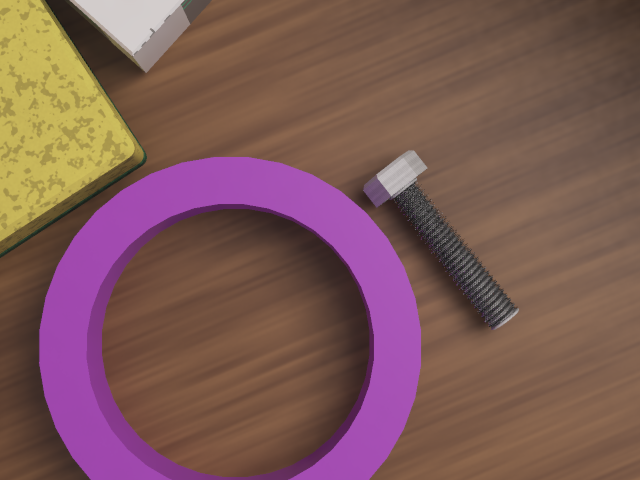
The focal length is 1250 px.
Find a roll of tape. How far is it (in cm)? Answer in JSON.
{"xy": [175, 202], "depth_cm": 33.1}
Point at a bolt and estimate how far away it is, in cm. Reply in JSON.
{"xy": [440, 237], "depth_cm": 34.4}
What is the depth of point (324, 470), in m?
0.329
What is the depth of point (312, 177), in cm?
33.2
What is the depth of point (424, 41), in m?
0.357
